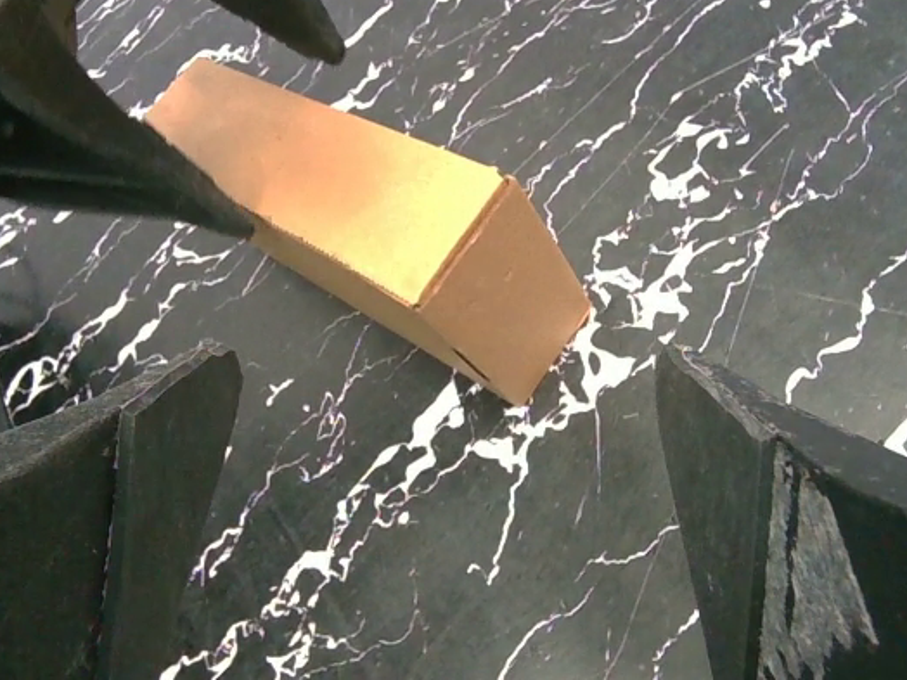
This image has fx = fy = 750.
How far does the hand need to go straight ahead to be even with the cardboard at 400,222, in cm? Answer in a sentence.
Projected onto the approach axis, the distance from the fingertips to the cardboard at 400,222 comes to 8.1 centimeters.
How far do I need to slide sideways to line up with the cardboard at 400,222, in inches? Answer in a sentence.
Centering the tool tip on the cardboard at 400,222 calls for a sideways translation of 0.6 inches to the left.
